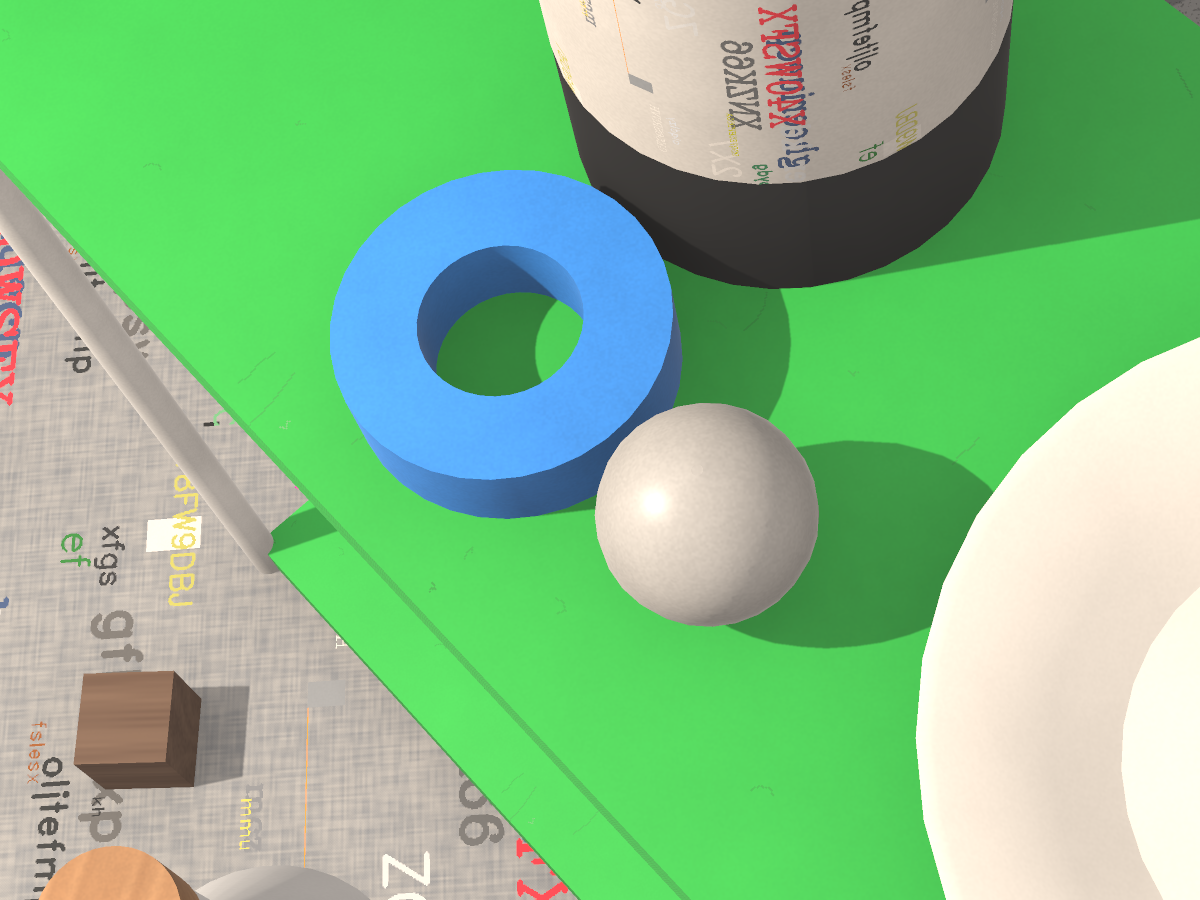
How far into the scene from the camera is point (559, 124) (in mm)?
446

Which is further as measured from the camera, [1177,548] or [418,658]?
[418,658]

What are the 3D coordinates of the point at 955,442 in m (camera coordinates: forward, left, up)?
(0.406, -0.067, 0.001)

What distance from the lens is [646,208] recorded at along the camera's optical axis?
414mm

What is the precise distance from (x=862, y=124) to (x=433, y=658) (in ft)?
1.304

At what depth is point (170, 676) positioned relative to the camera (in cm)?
72.9

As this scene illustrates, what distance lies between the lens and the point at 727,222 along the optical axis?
1.323ft

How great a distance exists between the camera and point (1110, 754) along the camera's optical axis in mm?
373

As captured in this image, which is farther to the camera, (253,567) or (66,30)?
(253,567)

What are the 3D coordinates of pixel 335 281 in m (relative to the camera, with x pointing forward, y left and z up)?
(0.438, 0.054, 0.034)

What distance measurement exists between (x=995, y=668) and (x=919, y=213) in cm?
9.3

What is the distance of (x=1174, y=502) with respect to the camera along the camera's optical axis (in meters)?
0.384

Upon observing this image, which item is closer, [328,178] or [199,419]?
[328,178]

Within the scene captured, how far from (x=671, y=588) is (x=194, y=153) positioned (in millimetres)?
155

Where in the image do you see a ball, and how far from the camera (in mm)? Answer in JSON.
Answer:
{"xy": [707, 514], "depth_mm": 365}

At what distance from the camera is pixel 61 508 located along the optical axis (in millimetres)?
796

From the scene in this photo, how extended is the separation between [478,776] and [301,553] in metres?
0.105

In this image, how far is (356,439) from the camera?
16.64 inches
